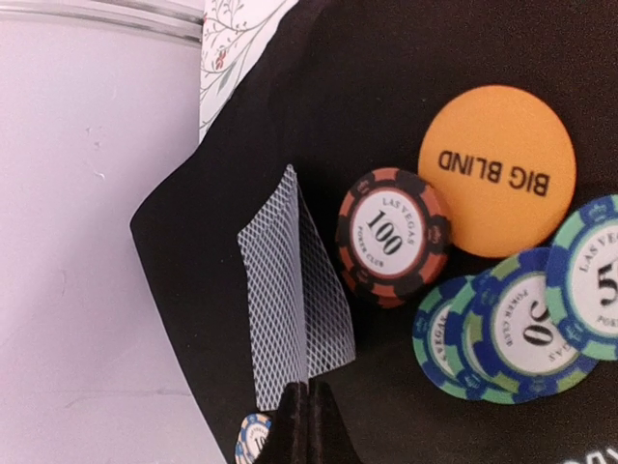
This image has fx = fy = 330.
d(the surface at x=55, y=348, the surface at x=555, y=229): 310 millimeters
deeper of the surface at x=312, y=210 and the surface at x=55, y=348: the surface at x=55, y=348
range offset the surface at x=270, y=106 behind the surface at x=313, y=277: 31 millimeters
3D dist the surface at x=313, y=277 to the surface at x=270, y=106: 87 millimeters
the surface at x=546, y=448 range from camera: 65 millimeters
